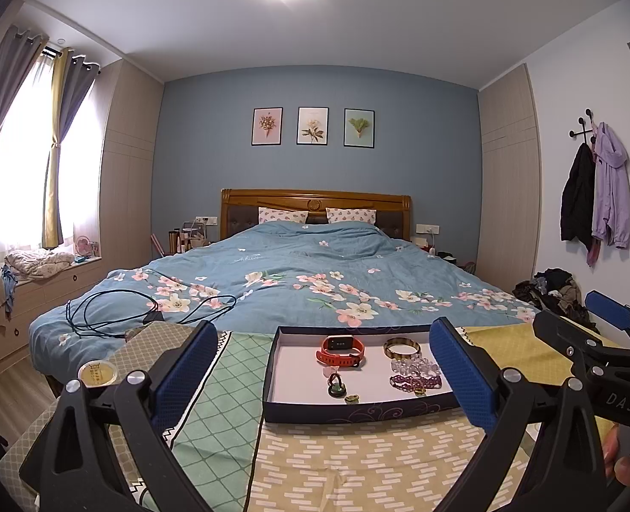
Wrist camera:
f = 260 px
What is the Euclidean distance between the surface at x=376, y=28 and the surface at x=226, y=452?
Straight line: 8.0ft.
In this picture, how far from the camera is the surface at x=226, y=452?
0.6ft.
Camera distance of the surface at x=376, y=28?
The depth is 4.8ft.
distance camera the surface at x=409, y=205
7.7ft, roughly.
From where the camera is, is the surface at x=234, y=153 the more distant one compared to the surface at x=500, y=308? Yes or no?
yes
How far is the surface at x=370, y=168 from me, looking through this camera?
Estimated at 7.8ft.
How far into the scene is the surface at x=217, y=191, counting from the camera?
That's 8.1ft.
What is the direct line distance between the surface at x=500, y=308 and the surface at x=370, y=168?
6.3ft
